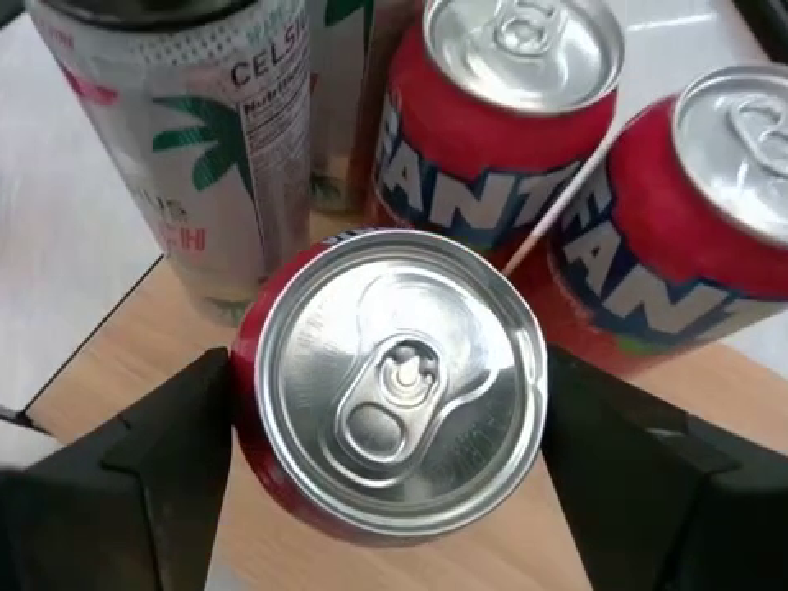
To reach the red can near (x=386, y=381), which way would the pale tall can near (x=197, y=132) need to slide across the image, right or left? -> Right.
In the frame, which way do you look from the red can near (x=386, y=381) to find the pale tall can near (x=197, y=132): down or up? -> Up.
